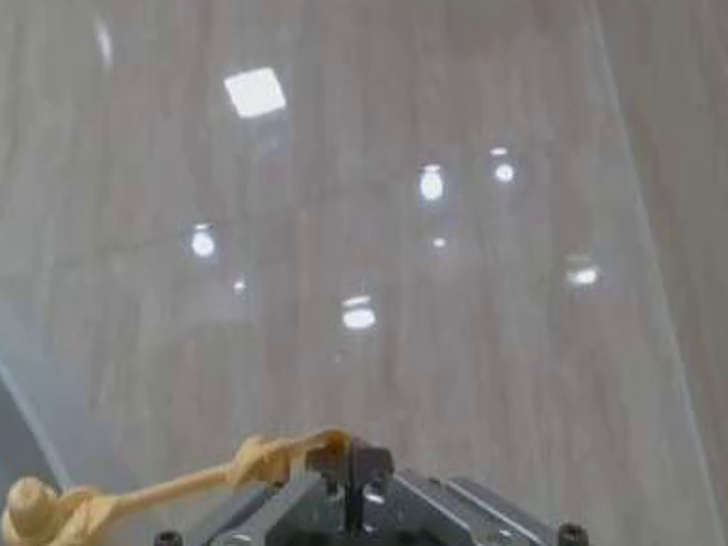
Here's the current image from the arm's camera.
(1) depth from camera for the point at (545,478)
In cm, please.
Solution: It's about 65 cm away.
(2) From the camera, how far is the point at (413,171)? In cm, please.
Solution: 79 cm from the camera.
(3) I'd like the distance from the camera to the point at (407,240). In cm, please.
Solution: 76 cm from the camera.
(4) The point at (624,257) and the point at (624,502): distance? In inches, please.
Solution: I get 8 in.
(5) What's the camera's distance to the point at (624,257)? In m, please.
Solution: About 0.70 m.
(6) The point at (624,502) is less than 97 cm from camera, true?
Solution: yes
